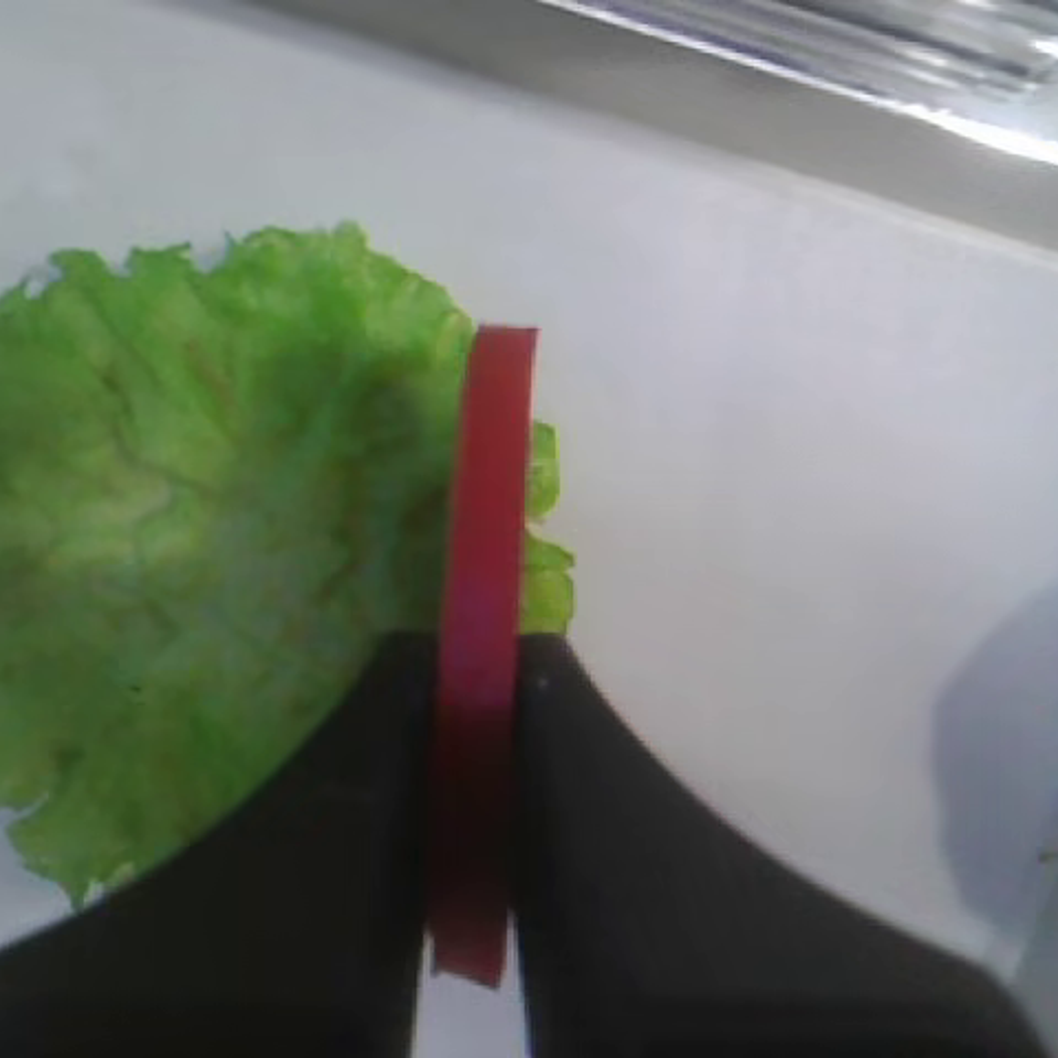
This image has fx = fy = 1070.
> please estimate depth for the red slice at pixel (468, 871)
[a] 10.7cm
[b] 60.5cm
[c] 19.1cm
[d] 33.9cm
a
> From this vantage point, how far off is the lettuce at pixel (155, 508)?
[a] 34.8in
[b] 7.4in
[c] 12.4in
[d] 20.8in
b
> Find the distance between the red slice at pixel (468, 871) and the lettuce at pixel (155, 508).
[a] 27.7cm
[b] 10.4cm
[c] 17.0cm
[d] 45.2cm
b
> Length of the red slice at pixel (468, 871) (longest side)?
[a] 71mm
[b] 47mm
a
